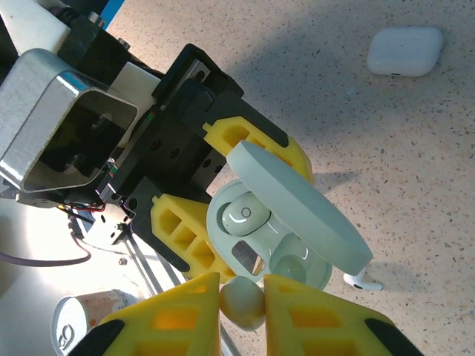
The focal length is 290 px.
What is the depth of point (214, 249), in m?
0.134
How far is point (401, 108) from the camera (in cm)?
27.6
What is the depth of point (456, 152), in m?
0.249
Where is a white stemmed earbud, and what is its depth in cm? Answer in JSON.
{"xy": [361, 285], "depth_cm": 25.6}
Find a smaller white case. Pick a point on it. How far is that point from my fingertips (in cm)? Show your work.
Where the fingertips would meet: at (242, 288), depth ≈ 9.3 cm
Smaller white case: at (401, 51), depth ≈ 26.5 cm
Forward = object depth - fingertip depth = 26.5 - 9.3 = 17.2 cm
Right of the fingertips ≈ 14.9 cm
Down from the fingertips ≈ -15.4 cm
Total distance = √(forward² + right² + down²) = √(17.2² + 14.9² + (-15.4)²) = 27.5 cm
